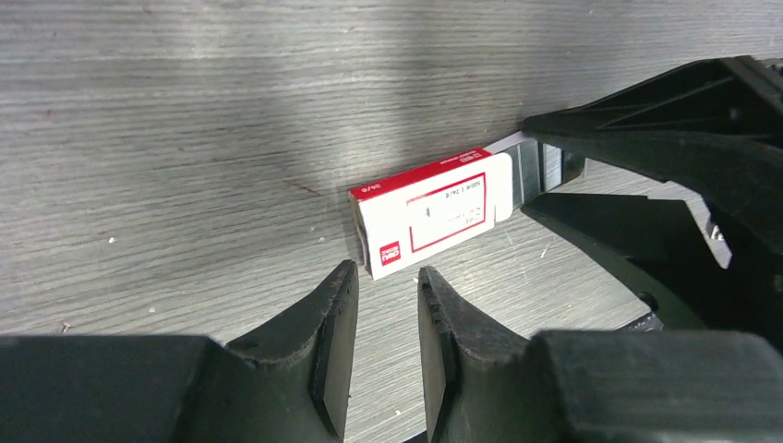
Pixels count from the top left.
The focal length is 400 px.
The distance from the camera to the white-and-red box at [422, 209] comes out to 171 millimeters.
The white-and-red box lies to the gripper's right.
